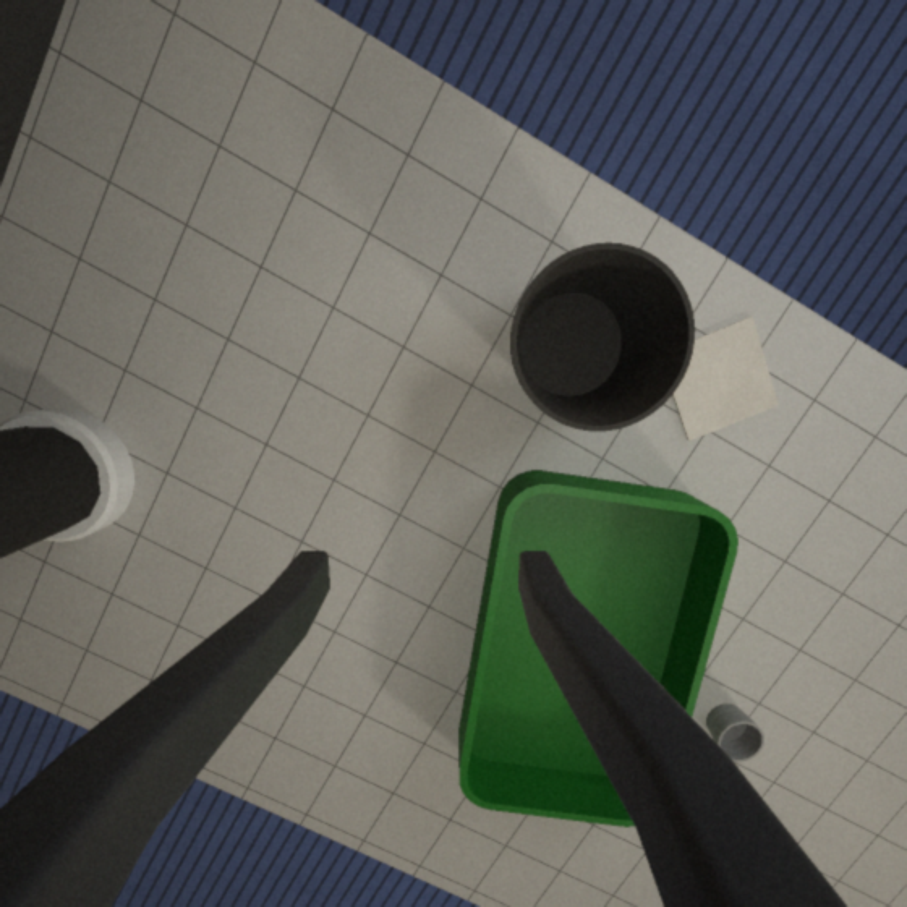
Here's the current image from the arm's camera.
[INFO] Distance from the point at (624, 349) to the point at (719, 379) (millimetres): 70
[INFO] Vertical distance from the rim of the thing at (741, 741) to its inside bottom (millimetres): 16
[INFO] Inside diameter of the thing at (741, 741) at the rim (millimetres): 30
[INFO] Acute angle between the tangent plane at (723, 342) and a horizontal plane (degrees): 0
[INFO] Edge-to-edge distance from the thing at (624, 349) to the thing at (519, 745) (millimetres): 42
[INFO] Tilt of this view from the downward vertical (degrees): 11
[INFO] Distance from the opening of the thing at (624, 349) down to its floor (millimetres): 69
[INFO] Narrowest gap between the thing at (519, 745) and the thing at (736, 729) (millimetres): 36
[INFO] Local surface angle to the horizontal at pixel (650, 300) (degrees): 81
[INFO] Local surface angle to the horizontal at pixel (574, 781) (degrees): 90
